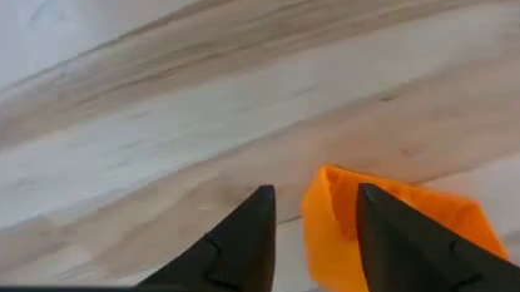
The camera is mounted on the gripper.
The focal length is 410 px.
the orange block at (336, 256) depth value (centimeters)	12.0
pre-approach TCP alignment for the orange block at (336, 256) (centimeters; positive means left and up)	(-0.6, -2.1)
